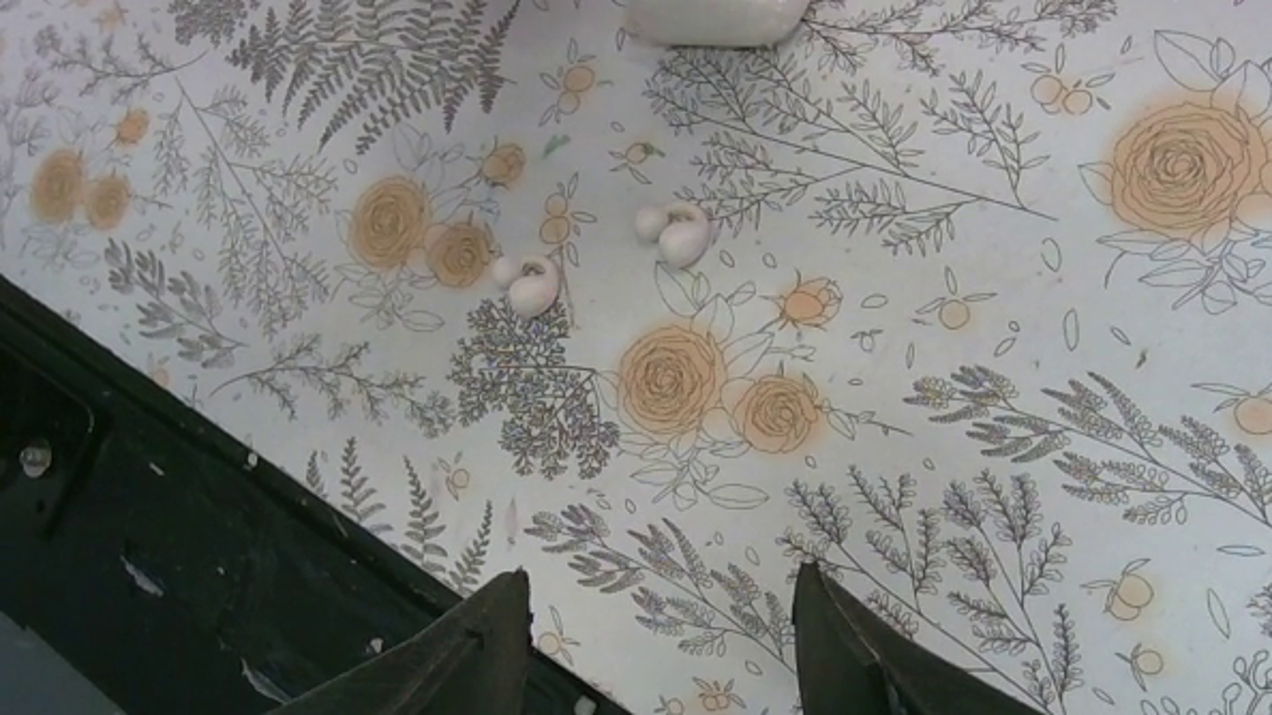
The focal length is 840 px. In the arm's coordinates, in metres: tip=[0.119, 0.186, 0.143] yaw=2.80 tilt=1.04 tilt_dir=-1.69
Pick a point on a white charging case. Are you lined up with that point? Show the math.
White charging case: at (684, 3)
Spot straight below the gripper: (811, 593)
Offset right in the image ≈ -0.039 m
Offset up in the image ≈ 0.211 m
Image right, in the arm's axes = (cos(yaw), sin(yaw)) = (cos(2.80), sin(2.80)) = (-0.942, 0.335)
Image up, in the arm's axes = (-sin(yaw), cos(yaw)) = (-0.335, -0.942)
Move = offset right × image right + offset up × image up = -0.039 × (-0.942, 0.335) + 0.211 × (-0.335, -0.942) = (-0.034, -0.212) m
Target = tip + move = (0.119, 0.186) + (-0.034, -0.212) = (0.085, -0.026) m
Distance to move = √((-0.034)² + (-0.212)²) = 0.215 m
Lined up (within 0.02 m)? 0.215 ≥ 0.02, so no
